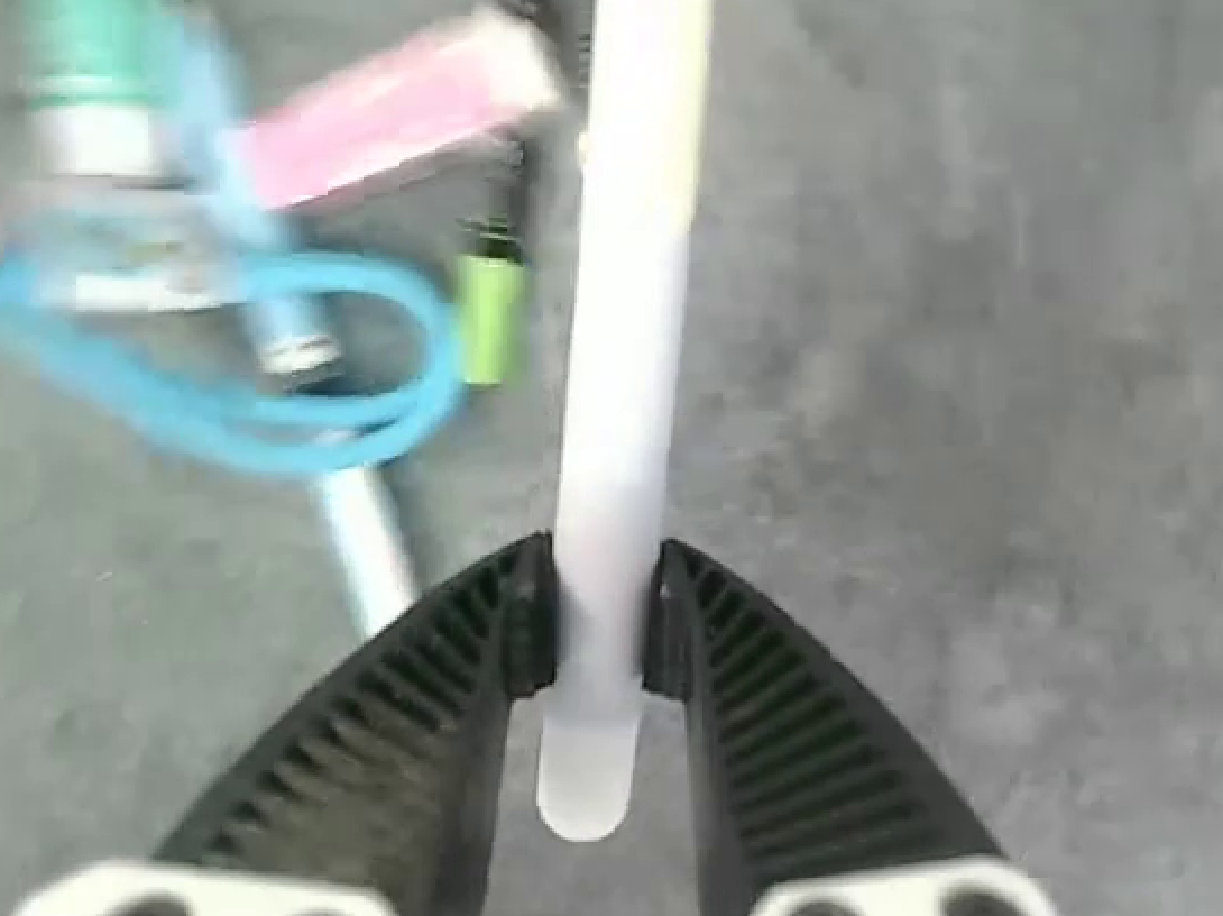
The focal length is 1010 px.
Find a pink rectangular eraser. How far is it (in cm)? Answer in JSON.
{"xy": [429, 97], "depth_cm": 18.5}
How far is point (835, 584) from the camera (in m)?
0.22
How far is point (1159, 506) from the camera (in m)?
0.23
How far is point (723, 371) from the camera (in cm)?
21.5
